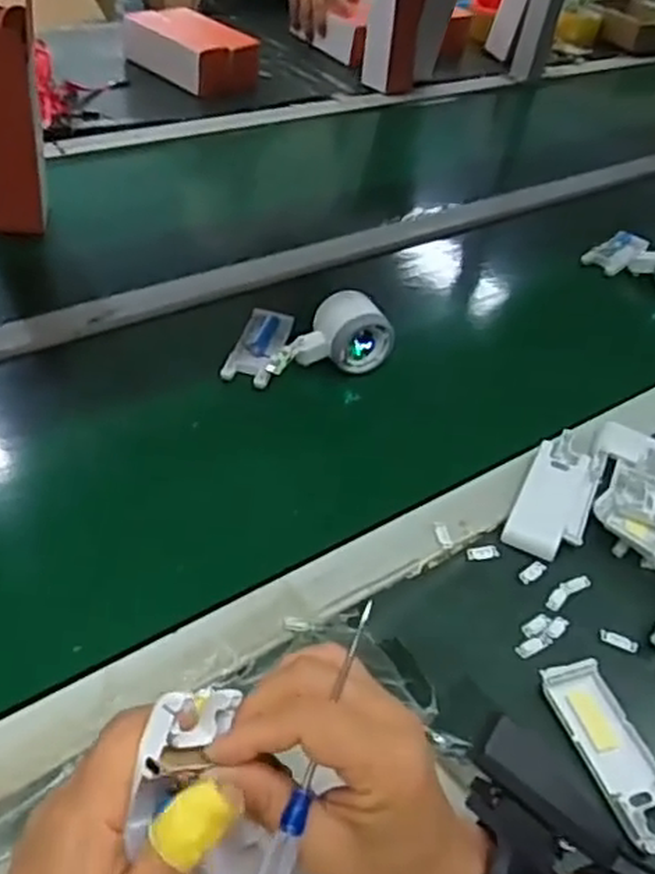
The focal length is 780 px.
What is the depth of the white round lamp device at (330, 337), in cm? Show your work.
Edge pixels: (222, 365), (394, 340)
Real size ~ 15.2 cm
Size in pixels = sqrt((394 - 222)**2 + (365 - 340)**2) = 174 px
Depth = focal length * real size / size in pixels = 780 * 15.2 / 174 = 68.1 cm
